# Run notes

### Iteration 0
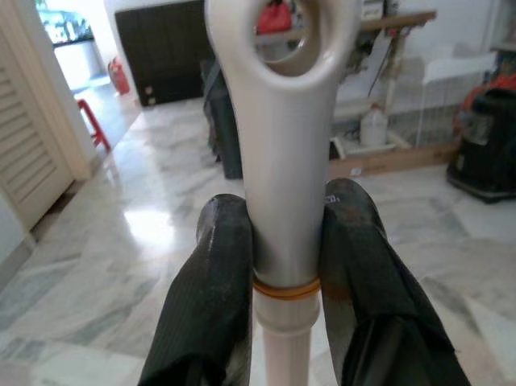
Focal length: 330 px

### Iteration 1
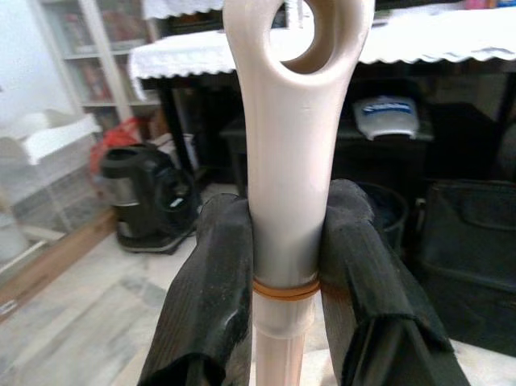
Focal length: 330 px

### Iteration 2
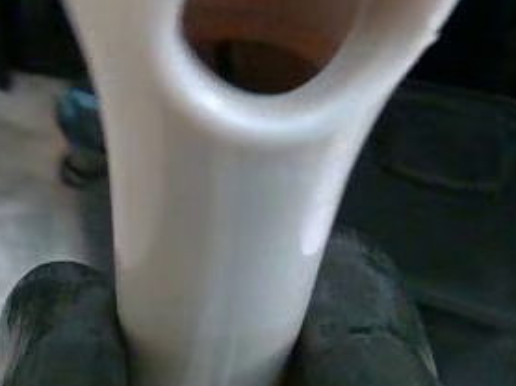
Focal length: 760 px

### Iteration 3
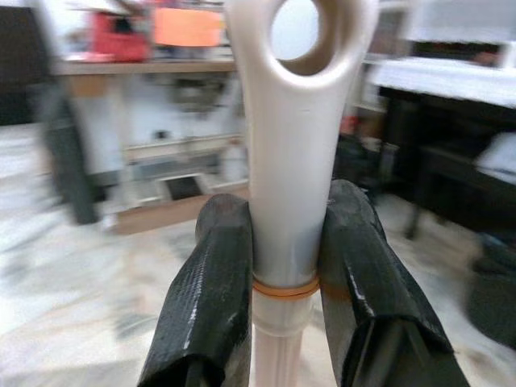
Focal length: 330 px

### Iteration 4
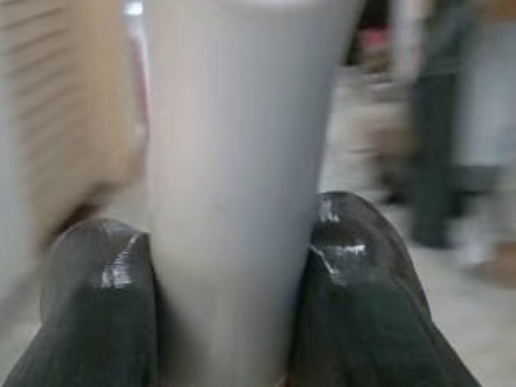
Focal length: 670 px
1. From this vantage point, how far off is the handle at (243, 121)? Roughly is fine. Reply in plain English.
Approximately 7 centimeters.
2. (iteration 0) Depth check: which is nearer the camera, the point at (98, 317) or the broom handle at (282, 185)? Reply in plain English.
The broom handle at (282, 185) is nearer the lens.
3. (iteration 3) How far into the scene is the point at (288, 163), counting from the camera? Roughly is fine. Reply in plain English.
I'd say 7 centimeters.
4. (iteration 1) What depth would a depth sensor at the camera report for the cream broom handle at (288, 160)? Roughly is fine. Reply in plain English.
Somewhere near 7 centimeters.
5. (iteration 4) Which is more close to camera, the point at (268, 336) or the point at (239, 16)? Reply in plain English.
The point at (239, 16) is nearer the lens.
